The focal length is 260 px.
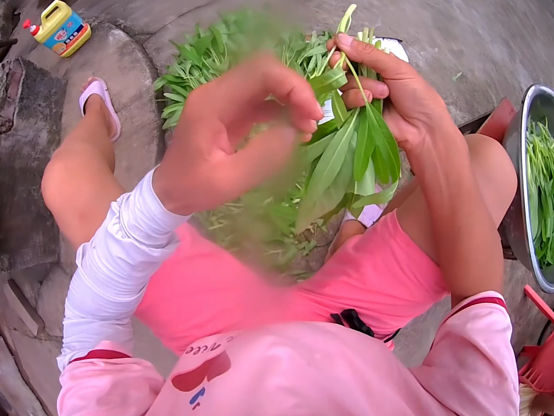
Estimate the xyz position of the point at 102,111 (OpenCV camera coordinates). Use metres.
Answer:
(-0.418, -0.233, 0.504)

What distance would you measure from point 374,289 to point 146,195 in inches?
12.38

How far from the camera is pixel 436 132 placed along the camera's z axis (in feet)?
0.601

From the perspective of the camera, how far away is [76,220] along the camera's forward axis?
22.7cm

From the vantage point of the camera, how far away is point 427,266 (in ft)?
0.997

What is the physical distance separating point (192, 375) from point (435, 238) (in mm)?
306

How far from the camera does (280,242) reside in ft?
2.116

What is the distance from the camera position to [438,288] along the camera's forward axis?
30.8 cm

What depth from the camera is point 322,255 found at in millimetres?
650

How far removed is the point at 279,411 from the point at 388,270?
0.233m

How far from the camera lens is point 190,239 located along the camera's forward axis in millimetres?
370

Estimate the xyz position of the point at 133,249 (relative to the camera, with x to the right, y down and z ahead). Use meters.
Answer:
(-0.108, 0.032, 0.178)

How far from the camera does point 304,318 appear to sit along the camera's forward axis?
36.7 centimetres

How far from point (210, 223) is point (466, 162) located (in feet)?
1.845

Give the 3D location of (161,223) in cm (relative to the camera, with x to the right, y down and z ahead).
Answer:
(-8.3, 1.2, 17.9)

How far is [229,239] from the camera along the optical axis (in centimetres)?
64.6
